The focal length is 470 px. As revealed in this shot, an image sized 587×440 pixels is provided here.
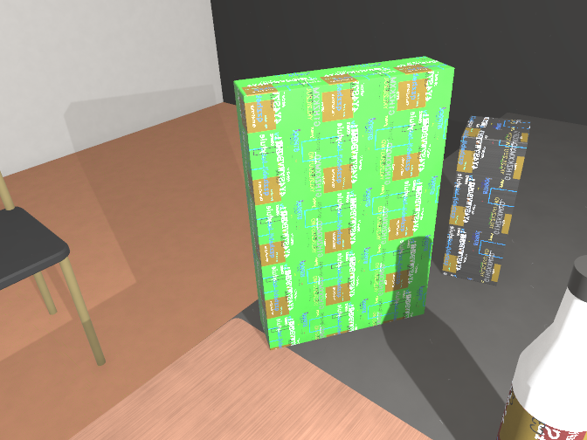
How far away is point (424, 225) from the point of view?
525mm

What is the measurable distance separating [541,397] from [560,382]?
0.018 metres

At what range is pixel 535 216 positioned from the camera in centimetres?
77.9

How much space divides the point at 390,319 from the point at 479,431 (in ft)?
0.531

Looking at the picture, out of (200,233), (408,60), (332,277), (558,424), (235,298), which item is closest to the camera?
(558,424)

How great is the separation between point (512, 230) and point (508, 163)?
9.14 inches

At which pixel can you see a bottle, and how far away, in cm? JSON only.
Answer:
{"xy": [569, 360], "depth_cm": 31.3}

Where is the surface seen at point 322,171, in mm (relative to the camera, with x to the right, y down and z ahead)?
(28, -47, 456)

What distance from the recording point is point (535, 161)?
3.126 feet

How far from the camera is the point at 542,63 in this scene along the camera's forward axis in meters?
2.240

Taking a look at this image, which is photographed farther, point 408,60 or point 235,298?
point 235,298

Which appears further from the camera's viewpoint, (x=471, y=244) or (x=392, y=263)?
(x=471, y=244)

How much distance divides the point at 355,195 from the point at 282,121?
0.370 feet

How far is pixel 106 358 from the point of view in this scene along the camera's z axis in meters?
1.582

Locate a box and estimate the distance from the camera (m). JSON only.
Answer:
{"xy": [342, 192], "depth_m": 0.474}

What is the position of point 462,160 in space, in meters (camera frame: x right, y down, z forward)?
(0.202, -0.072, 0.572)

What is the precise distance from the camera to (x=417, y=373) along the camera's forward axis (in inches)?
20.45

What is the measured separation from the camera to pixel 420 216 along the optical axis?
1.695ft

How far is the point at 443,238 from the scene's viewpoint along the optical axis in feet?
2.421
